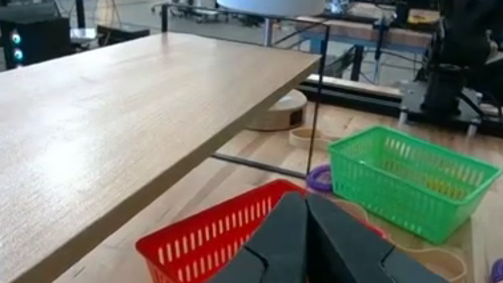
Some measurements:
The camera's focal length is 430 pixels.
- To center the gripper on the green basket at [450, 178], go left or right?
- Right.
- If the end effector travels 500 mm straight along where it's pointed, does it stop short of the green basket? (Y/N)
- N.
